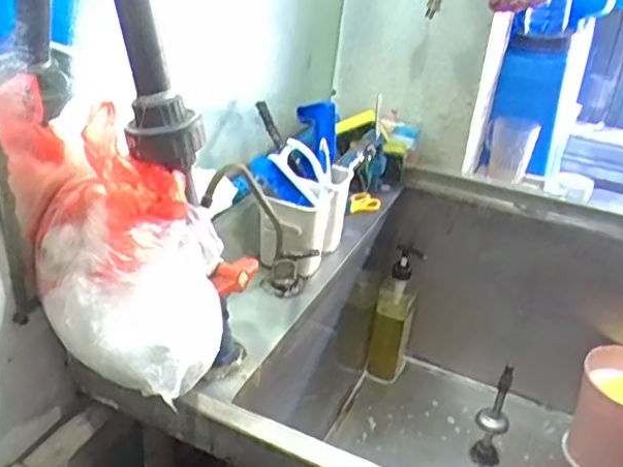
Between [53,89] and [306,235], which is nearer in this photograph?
[53,89]

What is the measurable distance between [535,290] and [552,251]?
0.320 feet

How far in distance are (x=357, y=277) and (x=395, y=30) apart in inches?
18.51

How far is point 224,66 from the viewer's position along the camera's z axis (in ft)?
3.368

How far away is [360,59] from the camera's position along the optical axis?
3.887 ft

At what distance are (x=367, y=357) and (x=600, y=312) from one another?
45.5cm

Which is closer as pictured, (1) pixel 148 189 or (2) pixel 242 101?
(1) pixel 148 189

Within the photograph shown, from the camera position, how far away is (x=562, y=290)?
1211 millimetres

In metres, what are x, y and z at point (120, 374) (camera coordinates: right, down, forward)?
(-0.164, 0.121, 0.530)

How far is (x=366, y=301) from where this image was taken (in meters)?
1.264

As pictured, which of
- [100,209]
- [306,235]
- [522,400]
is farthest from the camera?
[522,400]

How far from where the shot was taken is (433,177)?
1209 mm

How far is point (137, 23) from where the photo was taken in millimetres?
525

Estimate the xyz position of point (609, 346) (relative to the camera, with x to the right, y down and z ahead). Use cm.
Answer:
(56.0, 21.4, 121.1)

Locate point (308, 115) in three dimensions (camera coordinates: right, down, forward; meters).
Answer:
(-0.005, -0.169, 0.897)

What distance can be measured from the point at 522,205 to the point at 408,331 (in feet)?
1.197

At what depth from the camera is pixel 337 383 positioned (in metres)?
1.376

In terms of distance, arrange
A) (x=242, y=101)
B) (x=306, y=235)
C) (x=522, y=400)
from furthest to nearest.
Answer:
(x=522, y=400)
(x=242, y=101)
(x=306, y=235)

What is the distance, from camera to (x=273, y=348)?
75.9 cm

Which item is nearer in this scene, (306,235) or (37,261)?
(37,261)

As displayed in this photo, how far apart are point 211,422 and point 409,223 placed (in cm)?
71.0

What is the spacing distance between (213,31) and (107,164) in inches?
22.11

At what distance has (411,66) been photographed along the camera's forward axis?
3.840 ft
